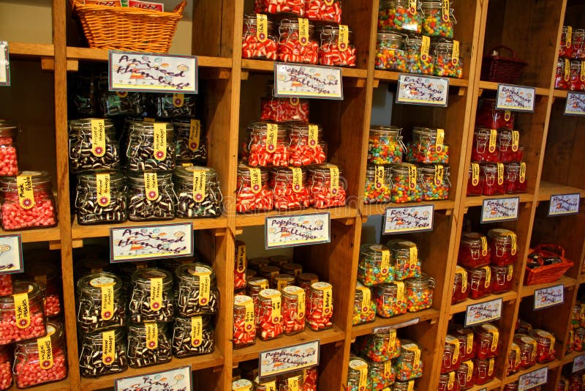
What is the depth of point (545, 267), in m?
2.68
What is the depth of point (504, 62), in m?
2.27
